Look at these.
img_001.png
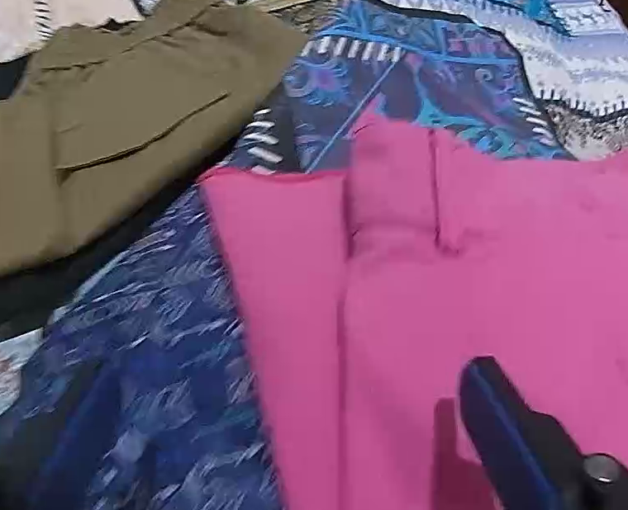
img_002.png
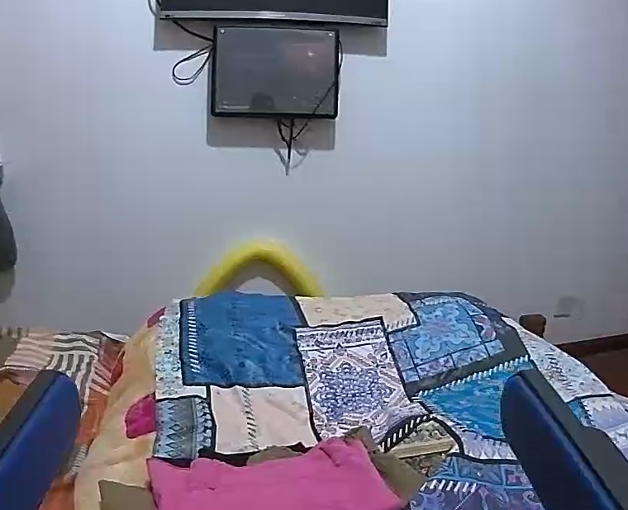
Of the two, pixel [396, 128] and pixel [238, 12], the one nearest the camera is pixel [238, 12].
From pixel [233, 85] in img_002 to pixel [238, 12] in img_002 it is 23 centimetres.
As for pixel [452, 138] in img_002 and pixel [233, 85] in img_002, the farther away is pixel [452, 138] in img_002.
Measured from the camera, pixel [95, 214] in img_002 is 159 centimetres away.
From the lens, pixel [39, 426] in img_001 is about 8 centimetres away.
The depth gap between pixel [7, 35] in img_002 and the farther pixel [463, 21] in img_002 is 24 centimetres.
